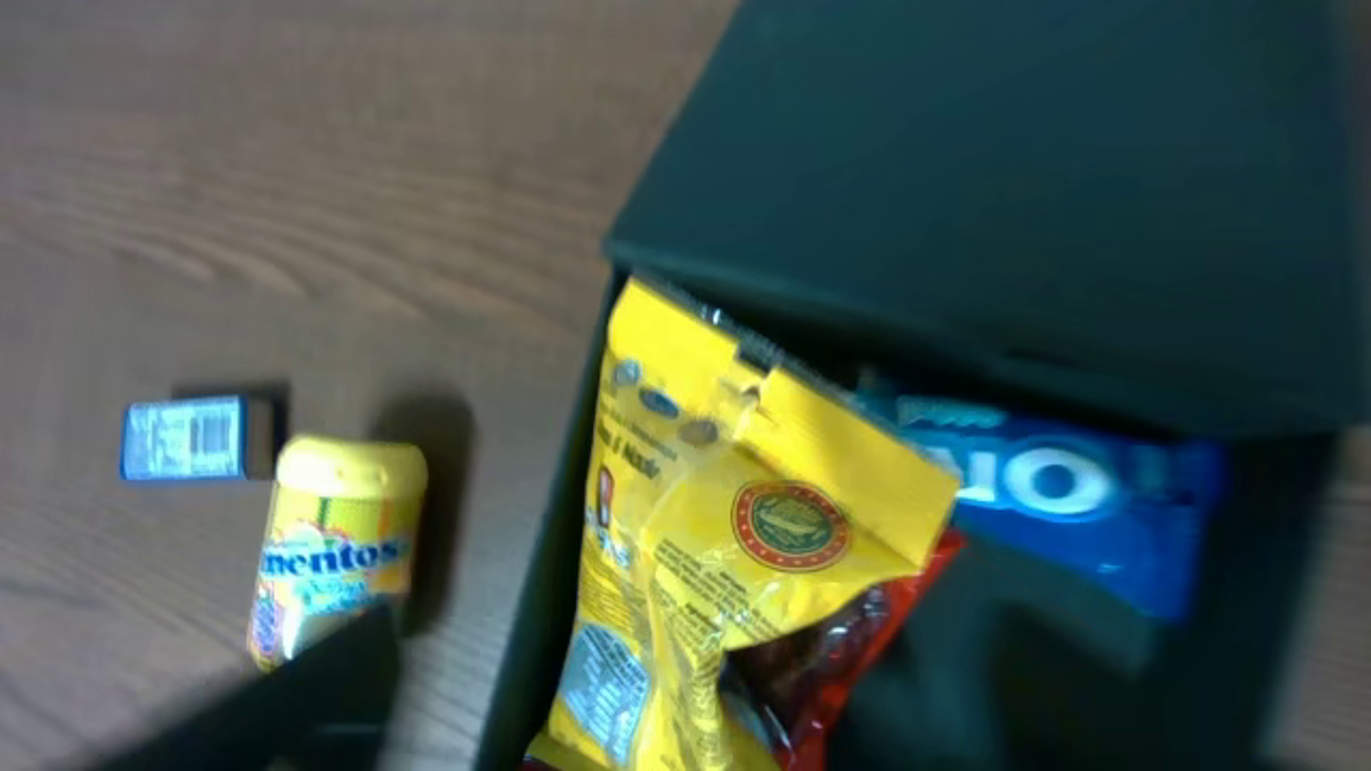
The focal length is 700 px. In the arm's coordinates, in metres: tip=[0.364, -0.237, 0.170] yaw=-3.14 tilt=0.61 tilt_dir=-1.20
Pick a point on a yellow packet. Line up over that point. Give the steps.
Yellow packet: at (763, 504)
Spot straight below the gripper: (768, 556)
Offset right in the image: about -0.002 m
Offset up in the image: about 0.012 m
Image right, in the arm's axes = (cos(yaw), sin(yaw)) = (cos(-3.14), sin(-3.14)) = (-1.000, -0.002)
Image up, in the arm's axes = (-sin(yaw), cos(yaw)) = (0.002, -1.000)
Move = offset right * image right + offset up * image up = -0.002 * (-1.000, -0.002) + 0.012 * (0.002, -1.000) = (0.002, -0.012) m
Goal = tip + move = (0.364, -0.237) + (0.002, -0.012) = (0.366, -0.249) m
Distance to move = sqrt(0.002^2 + (-0.012)^2) = 0.012 m
Lined up before moving (within 0.02 m)? 0.012 < 0.02, so yes
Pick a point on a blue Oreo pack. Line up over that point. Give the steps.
Blue Oreo pack: at (1087, 495)
Spot straight below the gripper: (768, 556)
Offset right in the image: about 0.091 m
Offset up in the image: about 0.014 m
Image right, in the arm's axes = (cos(yaw), sin(yaw)) = (cos(-3.14), sin(-3.14)) = (-1.000, -0.002)
Image up, in the arm's axes = (-sin(yaw), cos(yaw)) = (0.002, -1.000)
Move = offset right * image right + offset up * image up = 0.091 * (-1.000, -0.002) + 0.014 * (0.002, -1.000) = (-0.091, -0.014) m
Goal = tip + move = (0.364, -0.237) + (-0.091, -0.014) = (0.273, -0.251) m
Distance to move = sqrt((-0.091)^2 + (-0.014)^2) = 0.092 m
Lined up before moving (within 0.02 m)? 0.092 >= 0.02, so no
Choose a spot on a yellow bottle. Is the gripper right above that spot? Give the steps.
Yellow bottle: at (350, 482)
Spot straight below the gripper: (768, 556)
Offset right in the image: about -0.168 m
Offset up in the image: about 0.014 m
Image right, in the arm's axes = (cos(yaw), sin(yaw)) = (cos(-3.14), sin(-3.14)) = (-1.000, -0.002)
Image up, in the arm's axes = (-sin(yaw), cos(yaw)) = (0.002, -1.000)
Move = offset right * image right + offset up * image up = -0.168 * (-1.000, -0.002) + 0.014 * (0.002, -1.000) = (0.168, -0.014) m
Goal = tip + move = (0.364, -0.237) + (0.168, -0.014) = (0.532, -0.251) m
Distance to move = sqrt(0.168^2 + (-0.014)^2) = 0.169 m
Lined up (within 0.02 m)? 0.169 >= 0.02, so no
